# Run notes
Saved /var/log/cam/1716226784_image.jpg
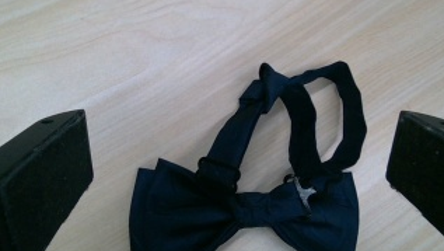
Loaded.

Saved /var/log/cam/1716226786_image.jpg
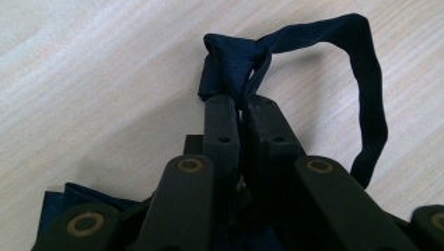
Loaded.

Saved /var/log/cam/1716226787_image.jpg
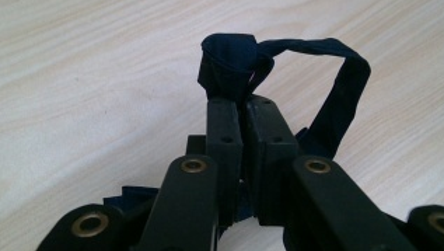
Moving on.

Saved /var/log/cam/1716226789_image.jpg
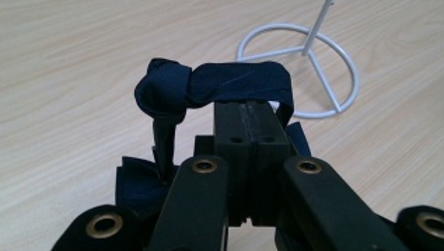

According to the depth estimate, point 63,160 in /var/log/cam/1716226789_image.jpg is 247 millimetres from the camera.
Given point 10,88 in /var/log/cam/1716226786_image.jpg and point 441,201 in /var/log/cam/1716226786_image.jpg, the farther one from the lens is point 441,201 in /var/log/cam/1716226786_image.jpg.
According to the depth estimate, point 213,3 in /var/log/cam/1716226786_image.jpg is 116 millimetres from the camera.
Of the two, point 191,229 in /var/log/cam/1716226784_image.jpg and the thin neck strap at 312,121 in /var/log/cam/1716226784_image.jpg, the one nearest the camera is point 191,229 in /var/log/cam/1716226784_image.jpg.
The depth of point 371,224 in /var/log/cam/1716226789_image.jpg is 57 millimetres.
